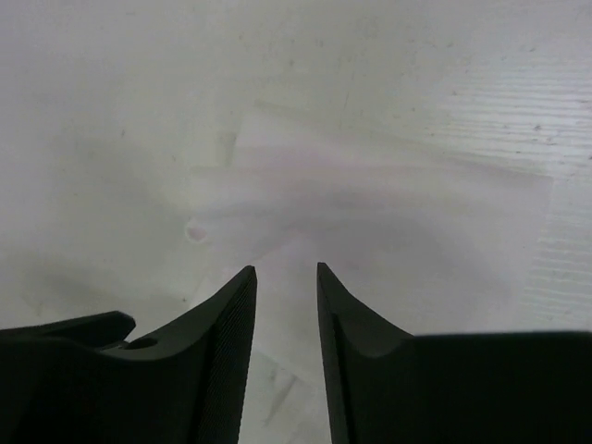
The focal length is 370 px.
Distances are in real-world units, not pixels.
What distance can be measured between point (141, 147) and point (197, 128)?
0.178 feet

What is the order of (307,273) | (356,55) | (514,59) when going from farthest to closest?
(307,273), (356,55), (514,59)

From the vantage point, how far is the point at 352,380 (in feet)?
0.216

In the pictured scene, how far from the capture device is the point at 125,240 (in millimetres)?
293

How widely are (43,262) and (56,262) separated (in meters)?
0.019

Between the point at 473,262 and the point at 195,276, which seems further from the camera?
the point at 195,276

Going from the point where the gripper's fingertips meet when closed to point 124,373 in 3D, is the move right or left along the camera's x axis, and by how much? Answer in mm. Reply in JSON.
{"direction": "left", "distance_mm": 17}

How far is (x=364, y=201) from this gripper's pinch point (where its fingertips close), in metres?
0.083

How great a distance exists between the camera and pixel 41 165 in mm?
326

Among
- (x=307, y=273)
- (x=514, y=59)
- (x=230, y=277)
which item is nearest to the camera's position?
(x=514, y=59)

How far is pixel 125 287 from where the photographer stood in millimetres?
300

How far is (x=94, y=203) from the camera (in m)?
0.303

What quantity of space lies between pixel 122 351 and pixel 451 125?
0.181 metres

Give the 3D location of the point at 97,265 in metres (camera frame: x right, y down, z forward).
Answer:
(-0.172, 0.035, 0.310)

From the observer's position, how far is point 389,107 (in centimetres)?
19.9

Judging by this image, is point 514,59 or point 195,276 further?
point 195,276

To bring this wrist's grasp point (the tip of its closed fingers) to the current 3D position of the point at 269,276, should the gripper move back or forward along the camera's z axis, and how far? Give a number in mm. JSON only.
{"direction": "forward", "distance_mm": 93}

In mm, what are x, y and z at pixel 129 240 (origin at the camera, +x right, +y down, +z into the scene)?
(-136, 13, 292)

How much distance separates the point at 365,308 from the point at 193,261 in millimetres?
194

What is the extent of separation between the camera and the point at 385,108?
201 millimetres

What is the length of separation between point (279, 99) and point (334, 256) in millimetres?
103

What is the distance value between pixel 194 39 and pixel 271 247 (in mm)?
151

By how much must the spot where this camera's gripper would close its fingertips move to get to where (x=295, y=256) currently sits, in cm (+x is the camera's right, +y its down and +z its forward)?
(0.4, 0.1, 8.4)

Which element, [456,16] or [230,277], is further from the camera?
[230,277]

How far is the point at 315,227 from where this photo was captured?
22.5 centimetres

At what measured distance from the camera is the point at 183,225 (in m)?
0.267

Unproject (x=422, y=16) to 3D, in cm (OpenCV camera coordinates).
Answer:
(6.5, -10.9, 18.8)
